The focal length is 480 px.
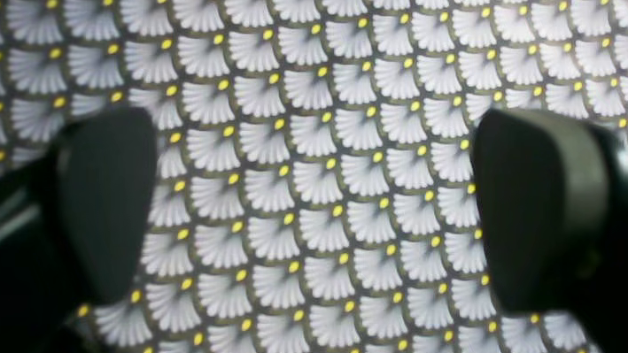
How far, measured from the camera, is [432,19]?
300 mm

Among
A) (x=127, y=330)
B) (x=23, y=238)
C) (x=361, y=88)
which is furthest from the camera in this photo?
(x=361, y=88)

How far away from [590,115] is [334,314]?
21.0cm

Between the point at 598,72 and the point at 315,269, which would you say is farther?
the point at 598,72

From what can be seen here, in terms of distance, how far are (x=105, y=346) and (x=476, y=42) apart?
10.95 inches

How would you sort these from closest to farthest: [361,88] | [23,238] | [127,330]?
[23,238]
[127,330]
[361,88]

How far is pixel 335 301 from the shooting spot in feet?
0.897

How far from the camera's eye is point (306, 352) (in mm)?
268

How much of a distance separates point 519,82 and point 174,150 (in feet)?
0.713

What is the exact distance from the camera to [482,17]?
30.6 centimetres

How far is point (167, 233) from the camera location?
0.261 m

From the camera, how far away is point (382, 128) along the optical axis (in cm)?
28.7

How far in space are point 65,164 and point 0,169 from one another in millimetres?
217

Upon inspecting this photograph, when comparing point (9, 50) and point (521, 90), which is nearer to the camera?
point (9, 50)

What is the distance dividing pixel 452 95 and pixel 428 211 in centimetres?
7.4

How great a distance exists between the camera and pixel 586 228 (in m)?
0.068

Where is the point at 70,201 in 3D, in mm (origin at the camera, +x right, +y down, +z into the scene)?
(-37, 4, 73)

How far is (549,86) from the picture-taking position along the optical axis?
0.307 metres

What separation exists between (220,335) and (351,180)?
112mm

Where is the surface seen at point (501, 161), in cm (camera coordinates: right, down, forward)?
(3.4, -0.3, 8.5)

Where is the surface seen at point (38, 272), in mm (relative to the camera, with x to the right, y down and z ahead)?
(-41, 14, 73)

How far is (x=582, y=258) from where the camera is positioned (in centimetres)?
7.1

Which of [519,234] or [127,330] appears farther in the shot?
[127,330]
